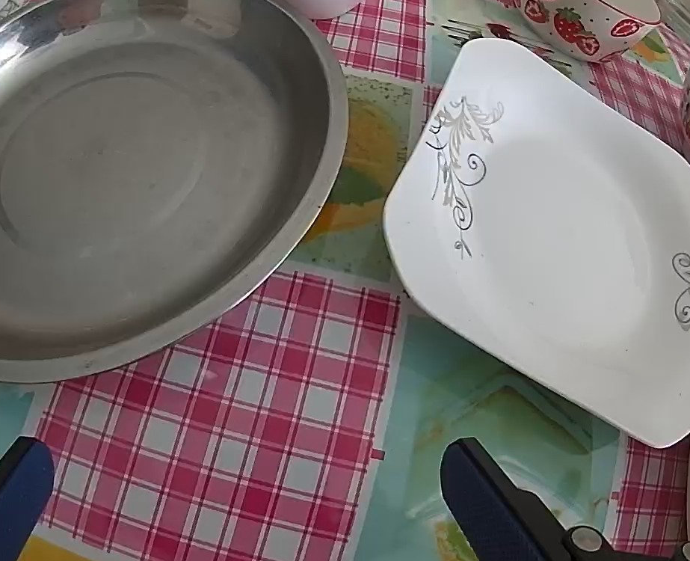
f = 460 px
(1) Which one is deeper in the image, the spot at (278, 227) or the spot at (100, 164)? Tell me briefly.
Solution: The spot at (100, 164) is more distant.
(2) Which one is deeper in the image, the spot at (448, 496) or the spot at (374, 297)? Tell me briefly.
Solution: The spot at (374, 297) is more distant.
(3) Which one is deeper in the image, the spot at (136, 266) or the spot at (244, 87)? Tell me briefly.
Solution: The spot at (244, 87) is more distant.
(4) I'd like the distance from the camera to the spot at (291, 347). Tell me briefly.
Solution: It's 16.8 cm away.
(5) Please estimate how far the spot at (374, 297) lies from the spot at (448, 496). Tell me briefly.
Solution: approx 9.1 cm
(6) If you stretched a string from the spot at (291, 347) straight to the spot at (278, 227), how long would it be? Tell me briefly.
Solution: 4.5 cm
